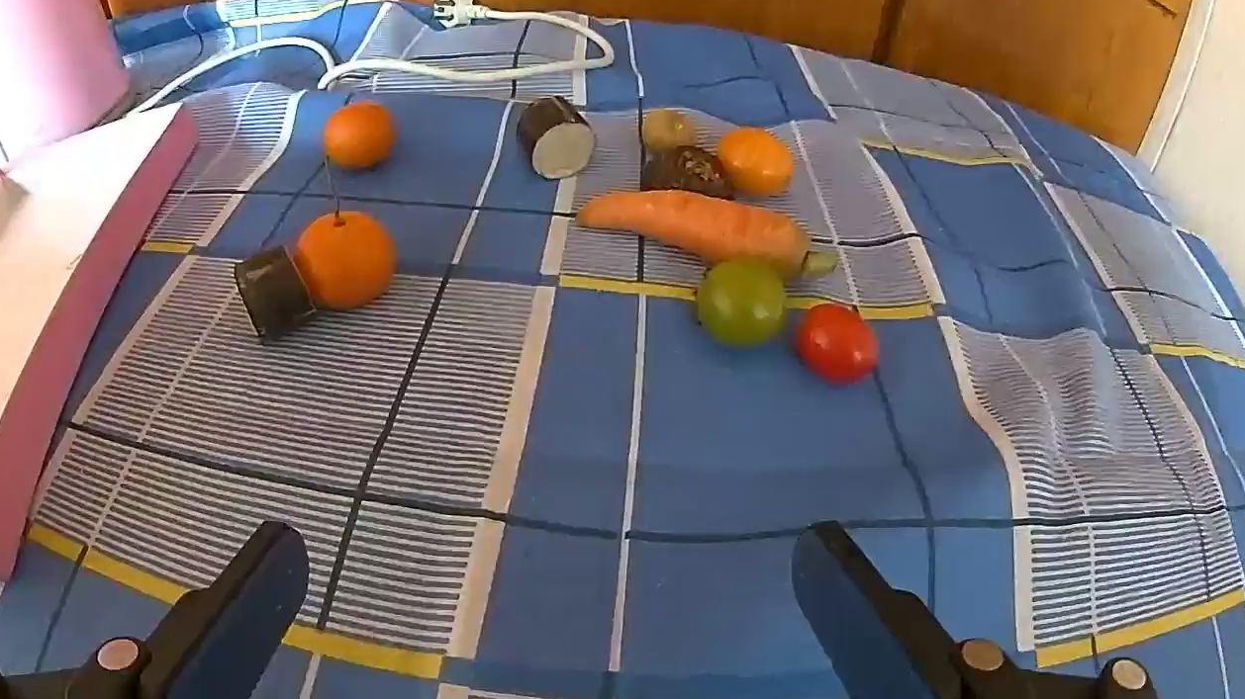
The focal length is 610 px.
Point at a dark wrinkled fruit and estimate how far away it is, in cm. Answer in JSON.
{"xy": [687, 166], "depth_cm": 26.3}
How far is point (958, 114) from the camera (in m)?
0.36
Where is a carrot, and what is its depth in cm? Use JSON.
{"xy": [714, 229], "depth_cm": 23.3}
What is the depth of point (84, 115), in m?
0.33
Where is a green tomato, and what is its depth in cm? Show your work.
Location: (741, 292)
Edge pixels: (741, 259), (741, 346)
Apparent span = 346 - 259 = 87 px
Actual span ≈ 3.1 cm
Depth = focal length × actual span / apparent span = 610 × 3.1 / 87 = 21.7 cm
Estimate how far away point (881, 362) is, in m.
0.21
